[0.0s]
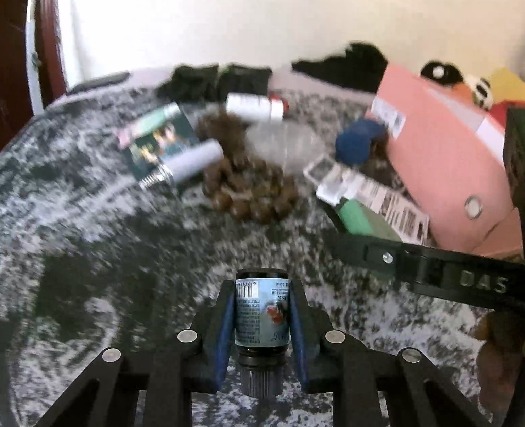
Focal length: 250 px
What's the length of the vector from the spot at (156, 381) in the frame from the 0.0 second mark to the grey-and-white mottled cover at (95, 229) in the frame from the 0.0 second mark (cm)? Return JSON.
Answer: {"answer_cm": 20.3}
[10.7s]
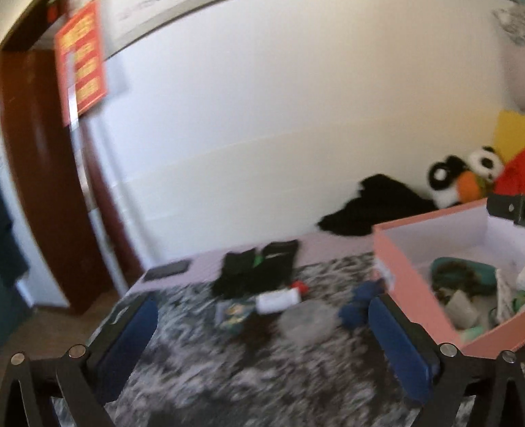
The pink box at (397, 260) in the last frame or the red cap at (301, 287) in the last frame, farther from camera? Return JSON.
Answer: {"answer": "red cap"}
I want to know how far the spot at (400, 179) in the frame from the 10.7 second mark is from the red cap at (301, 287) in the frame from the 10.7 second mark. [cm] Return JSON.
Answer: {"answer_cm": 45.6}
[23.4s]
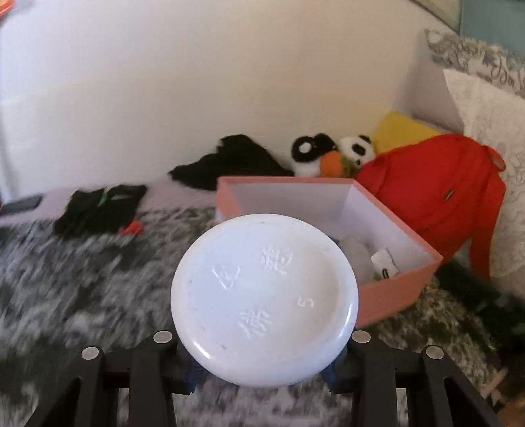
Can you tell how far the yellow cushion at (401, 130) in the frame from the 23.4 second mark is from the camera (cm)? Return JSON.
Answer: {"answer_cm": 70.6}
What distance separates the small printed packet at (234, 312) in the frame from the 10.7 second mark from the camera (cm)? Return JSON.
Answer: {"answer_cm": 49.8}
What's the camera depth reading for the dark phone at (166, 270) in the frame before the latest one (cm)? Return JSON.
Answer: {"answer_cm": 75.5}
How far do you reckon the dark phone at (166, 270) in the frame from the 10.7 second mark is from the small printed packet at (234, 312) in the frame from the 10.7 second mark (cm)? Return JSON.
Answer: {"answer_cm": 35.7}
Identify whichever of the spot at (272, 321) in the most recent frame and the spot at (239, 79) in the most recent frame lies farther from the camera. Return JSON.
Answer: {"answer": "spot at (239, 79) in the most recent frame"}
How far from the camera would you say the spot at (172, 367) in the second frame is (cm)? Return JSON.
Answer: {"answer_cm": 38.1}
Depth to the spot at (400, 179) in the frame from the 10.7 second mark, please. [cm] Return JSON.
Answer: {"answer_cm": 69.0}
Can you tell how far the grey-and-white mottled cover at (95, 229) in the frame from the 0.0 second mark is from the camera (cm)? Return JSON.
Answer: {"answer_cm": 20.1}
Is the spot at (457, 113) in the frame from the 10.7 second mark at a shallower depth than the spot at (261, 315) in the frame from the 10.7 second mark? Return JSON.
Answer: {"answer": false}
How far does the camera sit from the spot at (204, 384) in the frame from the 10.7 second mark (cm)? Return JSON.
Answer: {"answer_cm": 33.8}
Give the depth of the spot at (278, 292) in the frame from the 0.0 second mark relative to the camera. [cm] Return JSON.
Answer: {"answer_cm": 9.6}
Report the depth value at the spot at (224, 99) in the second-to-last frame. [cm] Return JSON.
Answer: {"answer_cm": 68.7}
